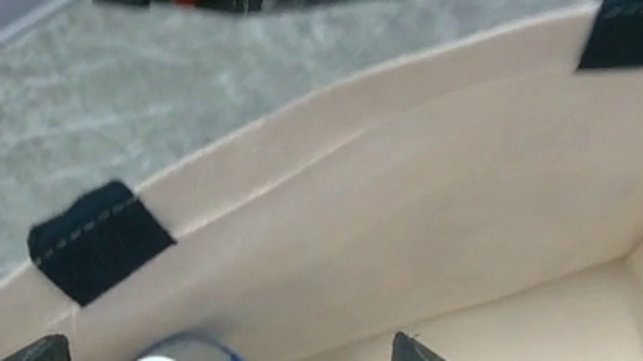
### Please work out how wide the black strap @ (91, 245) is.
3.7 centimeters

### For this photo, is the black strap @ (91, 245) or the bag @ (561, 197) closer to the camera?
the black strap

